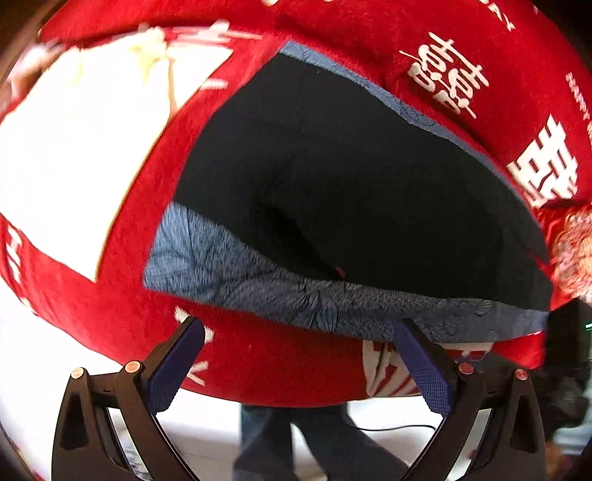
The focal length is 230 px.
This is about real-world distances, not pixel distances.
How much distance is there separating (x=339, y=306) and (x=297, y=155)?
0.414ft

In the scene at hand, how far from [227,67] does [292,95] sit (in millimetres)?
103

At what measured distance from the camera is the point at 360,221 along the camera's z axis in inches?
7.58

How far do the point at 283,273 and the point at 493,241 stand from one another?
1.126ft

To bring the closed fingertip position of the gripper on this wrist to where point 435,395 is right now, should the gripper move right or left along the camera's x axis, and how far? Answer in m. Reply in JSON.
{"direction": "right", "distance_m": 0.051}

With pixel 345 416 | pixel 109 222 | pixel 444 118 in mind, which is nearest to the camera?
pixel 109 222

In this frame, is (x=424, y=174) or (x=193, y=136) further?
(x=424, y=174)

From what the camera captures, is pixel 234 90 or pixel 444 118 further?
pixel 444 118

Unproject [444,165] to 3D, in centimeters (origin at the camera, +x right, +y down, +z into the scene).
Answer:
(22.7, -13.2, 28.2)

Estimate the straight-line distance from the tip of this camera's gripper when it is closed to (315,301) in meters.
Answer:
0.03

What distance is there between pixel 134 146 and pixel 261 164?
12.4 cm

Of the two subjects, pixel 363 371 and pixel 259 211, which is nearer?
pixel 259 211

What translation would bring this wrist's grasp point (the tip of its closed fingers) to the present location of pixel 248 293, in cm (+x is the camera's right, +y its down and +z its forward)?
(-3.2, -0.8, 1.1)

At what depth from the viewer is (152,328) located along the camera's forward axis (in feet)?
0.51

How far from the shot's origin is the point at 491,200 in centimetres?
29.8

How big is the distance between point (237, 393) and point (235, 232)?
16.3cm

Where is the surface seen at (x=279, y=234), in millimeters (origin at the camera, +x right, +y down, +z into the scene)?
(-14, -12, 160)

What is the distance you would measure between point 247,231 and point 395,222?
0.466 feet

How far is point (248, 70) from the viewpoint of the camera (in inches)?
8.39

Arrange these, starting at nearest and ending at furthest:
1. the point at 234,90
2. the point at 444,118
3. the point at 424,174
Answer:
the point at 234,90, the point at 424,174, the point at 444,118

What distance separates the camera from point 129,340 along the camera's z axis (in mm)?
153

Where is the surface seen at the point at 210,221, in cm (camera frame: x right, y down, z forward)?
(-5.8, -2.0, 14.2)

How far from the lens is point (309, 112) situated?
0.21 meters

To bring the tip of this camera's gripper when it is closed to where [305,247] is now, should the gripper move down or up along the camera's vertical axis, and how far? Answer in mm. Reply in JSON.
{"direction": "up", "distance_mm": 38}

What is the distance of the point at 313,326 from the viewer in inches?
6.36

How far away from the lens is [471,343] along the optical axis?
23.6 centimetres

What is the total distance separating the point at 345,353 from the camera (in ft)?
0.67
